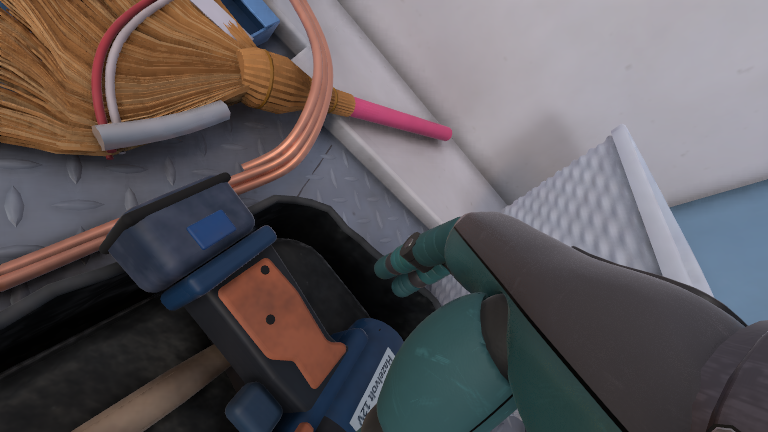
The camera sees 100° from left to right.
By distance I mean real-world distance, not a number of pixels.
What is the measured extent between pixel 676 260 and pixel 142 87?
0.41m

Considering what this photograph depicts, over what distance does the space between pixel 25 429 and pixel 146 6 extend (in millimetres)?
302

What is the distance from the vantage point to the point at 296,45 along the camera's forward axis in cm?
42.9

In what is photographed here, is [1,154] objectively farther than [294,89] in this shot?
No

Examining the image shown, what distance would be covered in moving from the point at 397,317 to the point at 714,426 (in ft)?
0.96

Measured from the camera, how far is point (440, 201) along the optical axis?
0.52 m

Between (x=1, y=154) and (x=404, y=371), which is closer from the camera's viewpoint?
(x=404, y=371)

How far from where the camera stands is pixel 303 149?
30.1 cm

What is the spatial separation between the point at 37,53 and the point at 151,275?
7.68 inches

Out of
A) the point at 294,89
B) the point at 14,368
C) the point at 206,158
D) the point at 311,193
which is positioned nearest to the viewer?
the point at 14,368

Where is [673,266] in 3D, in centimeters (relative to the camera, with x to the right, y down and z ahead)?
(19.9, 3.5, 22.2)

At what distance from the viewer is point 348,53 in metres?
0.48

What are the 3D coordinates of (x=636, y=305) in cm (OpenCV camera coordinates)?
(4.3, 1.5, 5.5)

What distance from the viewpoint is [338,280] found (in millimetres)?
291

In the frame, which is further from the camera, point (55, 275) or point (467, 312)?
point (55, 275)

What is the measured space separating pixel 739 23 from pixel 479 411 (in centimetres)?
61.5

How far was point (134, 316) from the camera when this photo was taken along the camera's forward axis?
7.33 inches

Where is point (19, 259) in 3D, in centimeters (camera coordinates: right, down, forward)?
(-21.8, 2.6, 19.4)

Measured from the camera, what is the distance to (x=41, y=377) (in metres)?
0.15

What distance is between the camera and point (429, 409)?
77mm

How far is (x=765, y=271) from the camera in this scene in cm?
45.8

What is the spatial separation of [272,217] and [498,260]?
0.752 feet

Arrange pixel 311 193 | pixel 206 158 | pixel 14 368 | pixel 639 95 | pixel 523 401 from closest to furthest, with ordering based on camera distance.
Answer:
pixel 523 401 < pixel 14 368 < pixel 206 158 < pixel 311 193 < pixel 639 95
